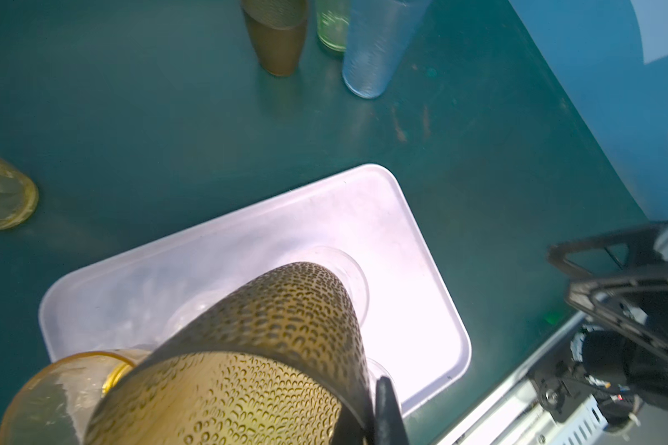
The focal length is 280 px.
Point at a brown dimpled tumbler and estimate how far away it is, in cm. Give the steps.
Position in the image: (274, 3)
Edge pixels: (248, 30), (307, 15)
Apparent size = √((307 - 248)² + (30 - 15)²) = 61 px
Actual size ≈ 6.6 cm
Distance = focal length × actual size / apparent size = 280 × 6.6 / 61 = 30.3 cm
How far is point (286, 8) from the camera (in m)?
0.313
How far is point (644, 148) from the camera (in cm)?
46.9
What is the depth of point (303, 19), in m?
0.300
